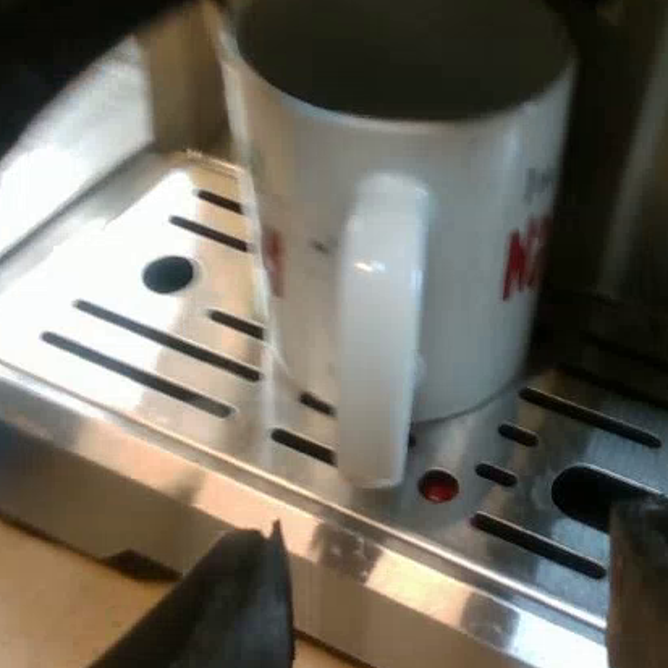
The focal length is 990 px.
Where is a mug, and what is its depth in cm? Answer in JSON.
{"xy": [432, 204], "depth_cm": 23.2}
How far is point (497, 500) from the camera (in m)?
0.273
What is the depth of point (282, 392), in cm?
29.2
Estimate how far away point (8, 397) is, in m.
0.289
